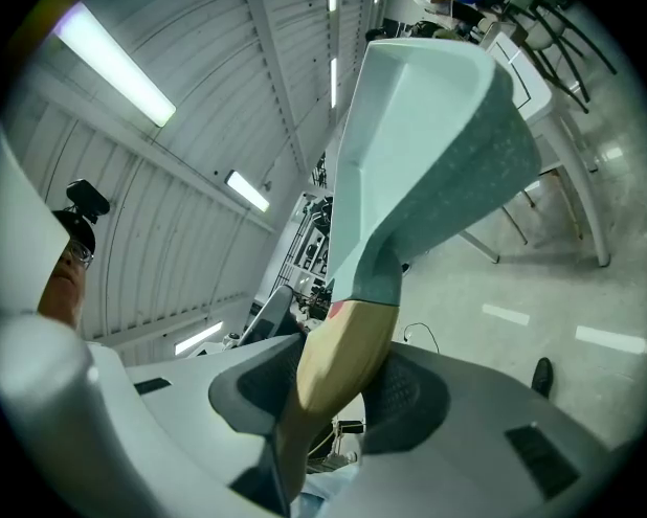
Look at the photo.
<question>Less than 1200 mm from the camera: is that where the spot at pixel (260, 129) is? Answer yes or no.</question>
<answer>no</answer>
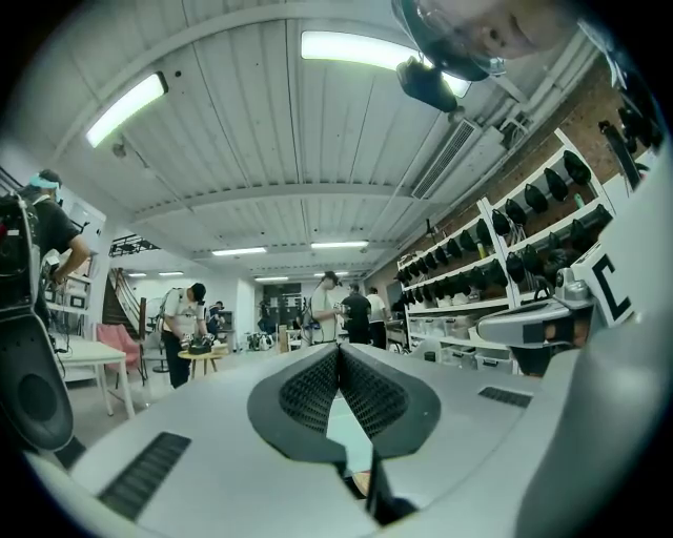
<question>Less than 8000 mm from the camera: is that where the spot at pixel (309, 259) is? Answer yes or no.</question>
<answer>yes</answer>
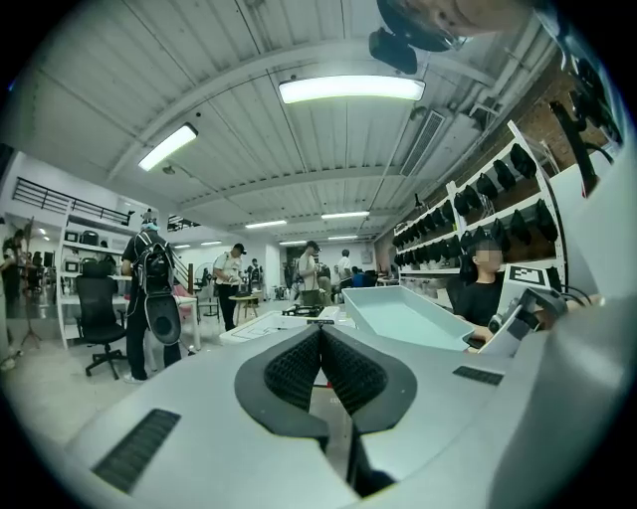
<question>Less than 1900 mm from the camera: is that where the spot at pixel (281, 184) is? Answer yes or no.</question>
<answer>no</answer>
